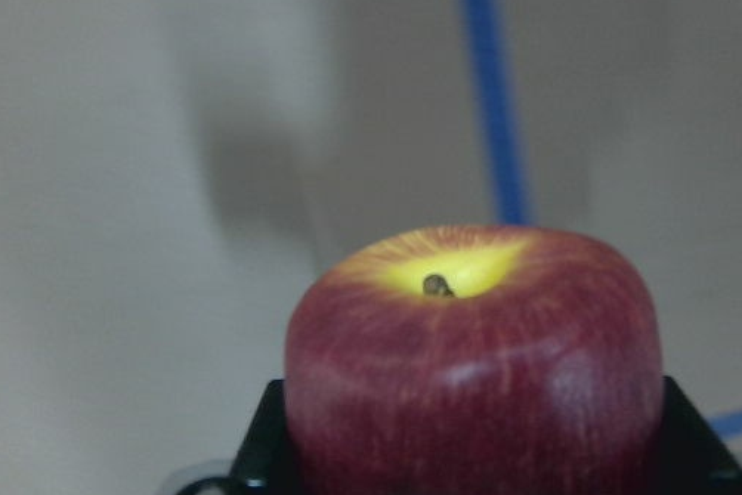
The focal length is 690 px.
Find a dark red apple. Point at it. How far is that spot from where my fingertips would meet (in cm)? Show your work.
Where the fingertips would meet: at (468, 405), depth ~ 16.0 cm
Dark red apple: at (475, 370), depth ~ 12.0 cm
Forward = object depth - fingertip depth = 12.0 - 16.0 = -4.0 cm
Right of the fingertips ~ -0.2 cm
Down from the fingertips ~ -2.0 cm
Total distance = sqrt(forward**2 + right**2 + down**2) = sqrt((-4.0)**2 + (-0.2)**2 + (-2.0)**2) = 4.5 cm
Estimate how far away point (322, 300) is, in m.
0.135
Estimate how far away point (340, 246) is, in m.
0.205
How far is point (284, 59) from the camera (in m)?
0.191
